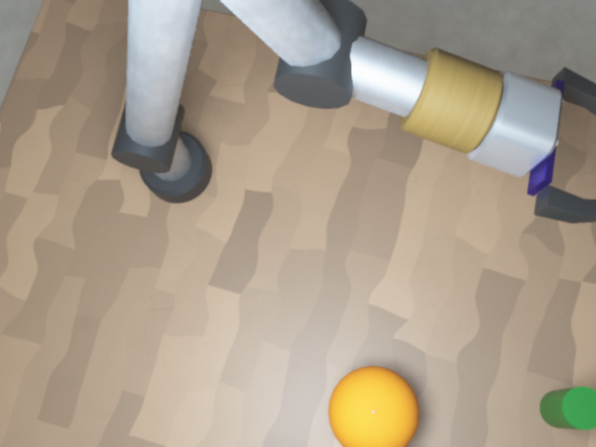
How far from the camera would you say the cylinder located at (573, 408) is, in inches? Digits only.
23.7
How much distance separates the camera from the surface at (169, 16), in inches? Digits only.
15.8
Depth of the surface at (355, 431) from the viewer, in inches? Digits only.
24.8
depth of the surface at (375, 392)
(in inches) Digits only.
25.0
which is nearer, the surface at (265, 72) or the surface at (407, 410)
surface at (407, 410)
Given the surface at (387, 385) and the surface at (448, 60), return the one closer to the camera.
surface at (448, 60)
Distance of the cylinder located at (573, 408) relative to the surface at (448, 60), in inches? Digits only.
12.1
